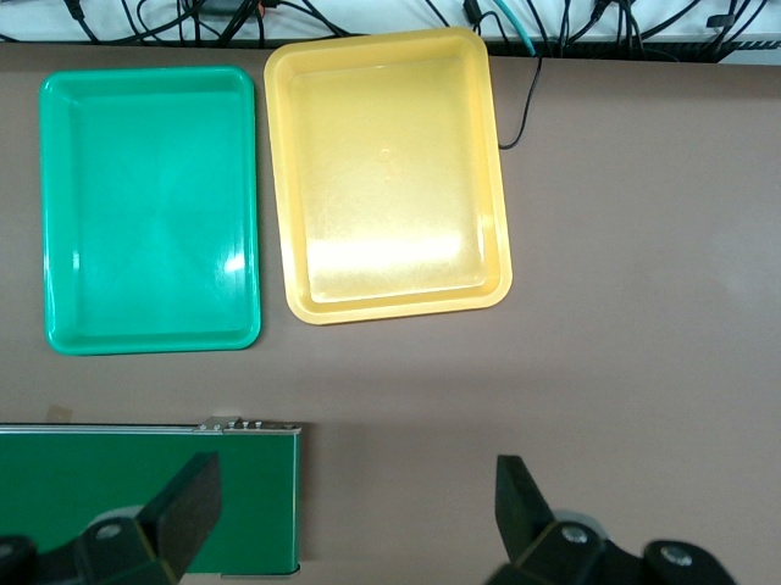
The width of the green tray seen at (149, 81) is 25 cm.
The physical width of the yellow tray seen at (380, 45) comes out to 26 cm.
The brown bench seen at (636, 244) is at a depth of 58 cm.
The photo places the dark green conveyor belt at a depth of 50 cm.
